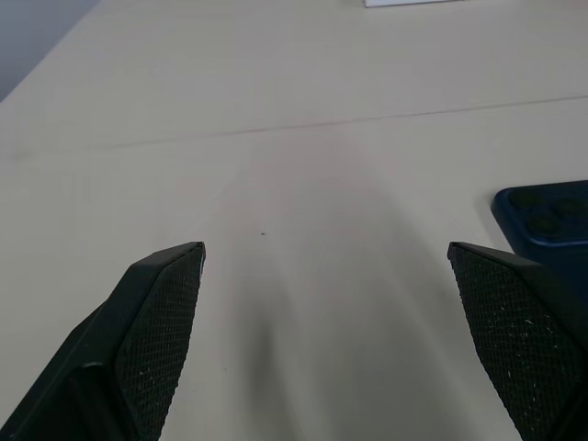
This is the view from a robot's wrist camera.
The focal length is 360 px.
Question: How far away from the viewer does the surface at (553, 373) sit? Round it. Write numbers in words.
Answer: Six centimetres

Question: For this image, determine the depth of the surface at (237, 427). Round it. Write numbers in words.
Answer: Thirteen centimetres

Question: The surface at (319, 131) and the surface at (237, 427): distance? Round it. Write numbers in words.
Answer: Nineteen centimetres

